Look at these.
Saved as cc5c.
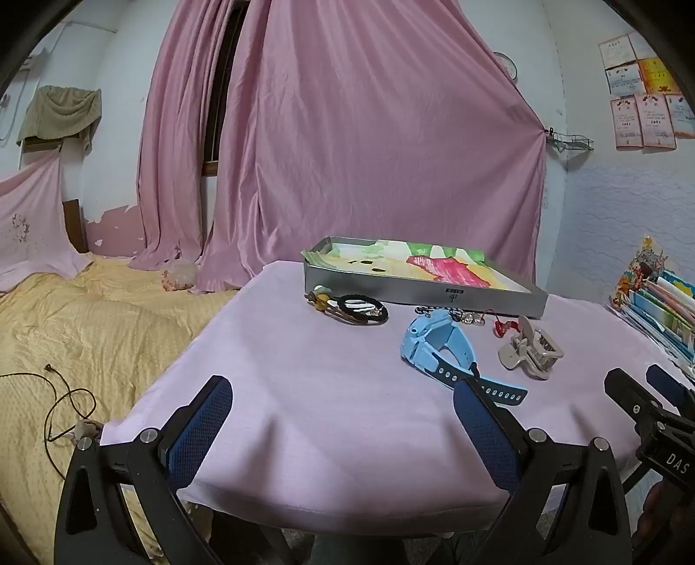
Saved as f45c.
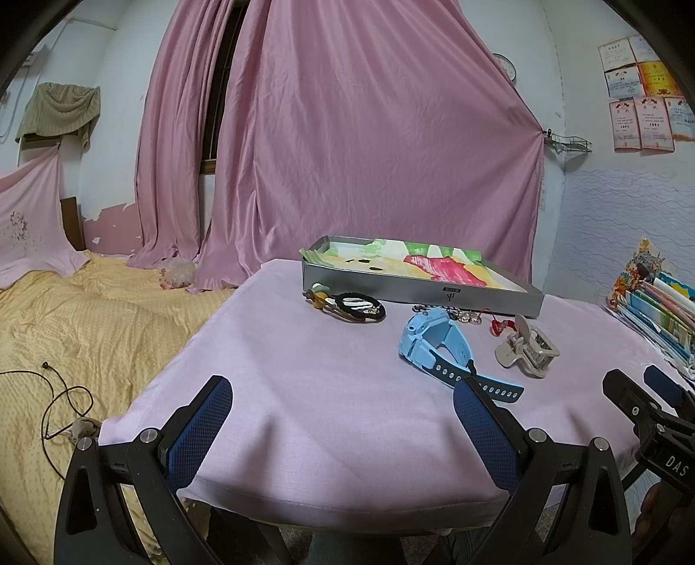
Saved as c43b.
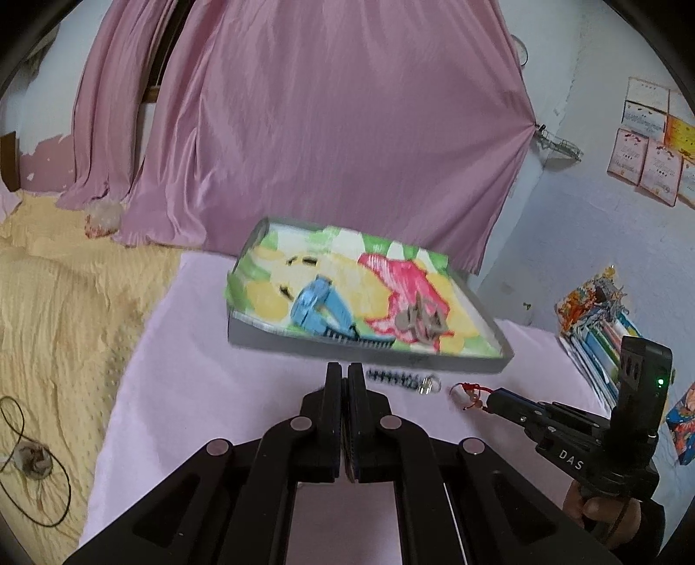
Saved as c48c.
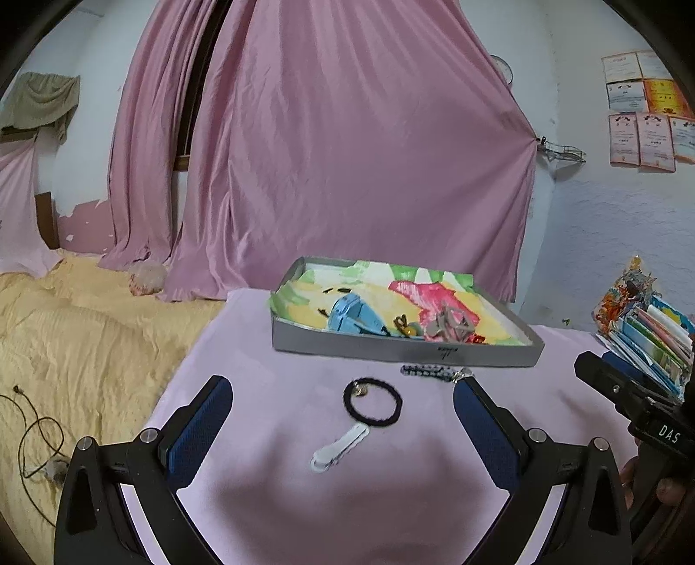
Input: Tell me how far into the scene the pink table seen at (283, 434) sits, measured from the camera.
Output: About 18 cm.
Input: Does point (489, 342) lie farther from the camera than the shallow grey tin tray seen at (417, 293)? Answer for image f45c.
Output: No.
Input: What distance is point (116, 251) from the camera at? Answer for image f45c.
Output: About 143 cm.
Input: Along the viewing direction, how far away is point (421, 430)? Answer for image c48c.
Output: About 20 cm.
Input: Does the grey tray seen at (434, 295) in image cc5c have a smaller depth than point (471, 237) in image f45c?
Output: Yes.
